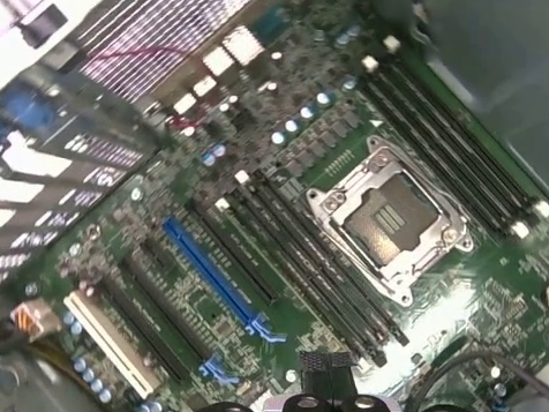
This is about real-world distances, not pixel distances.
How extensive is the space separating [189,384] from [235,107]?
195mm

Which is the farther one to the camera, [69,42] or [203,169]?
[203,169]

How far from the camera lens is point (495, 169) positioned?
299 mm

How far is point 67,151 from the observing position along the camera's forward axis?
24.0 cm

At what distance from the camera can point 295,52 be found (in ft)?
1.051

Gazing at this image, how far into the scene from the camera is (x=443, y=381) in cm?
29.8

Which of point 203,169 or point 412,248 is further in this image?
point 203,169

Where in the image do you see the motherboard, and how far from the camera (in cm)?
(512,264), 29.8 cm

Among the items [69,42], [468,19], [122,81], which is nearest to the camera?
[69,42]

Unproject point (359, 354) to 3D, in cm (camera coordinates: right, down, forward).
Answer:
(5.7, 10.0, 30.3)

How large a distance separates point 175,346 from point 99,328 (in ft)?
0.170

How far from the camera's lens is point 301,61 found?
320mm

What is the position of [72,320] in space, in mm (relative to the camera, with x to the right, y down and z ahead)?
(-139, 79, 321)

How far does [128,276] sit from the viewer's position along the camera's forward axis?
1.058ft

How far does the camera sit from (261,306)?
0.314 metres

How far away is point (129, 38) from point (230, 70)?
0.269 ft

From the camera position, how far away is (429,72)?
0.310 metres

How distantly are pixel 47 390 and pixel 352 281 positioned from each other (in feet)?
0.687
